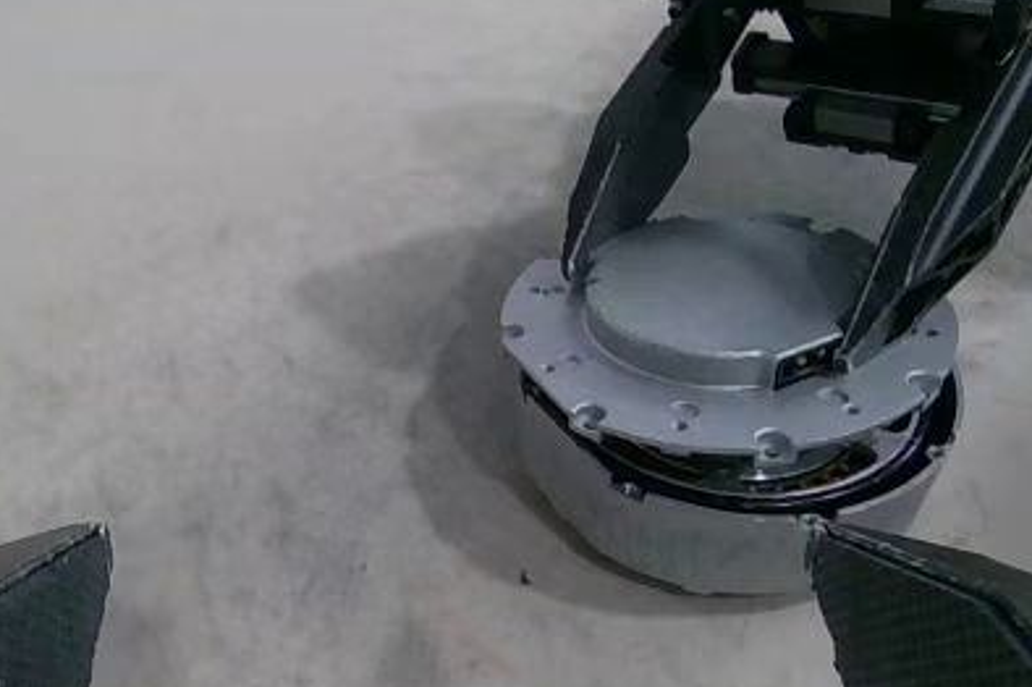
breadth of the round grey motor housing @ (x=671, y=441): 87 millimeters.
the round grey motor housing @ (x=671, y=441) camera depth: 187 millimeters.
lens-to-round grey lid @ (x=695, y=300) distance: 208 millimeters.
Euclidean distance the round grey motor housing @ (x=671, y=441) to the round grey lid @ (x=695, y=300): 38 millimeters.
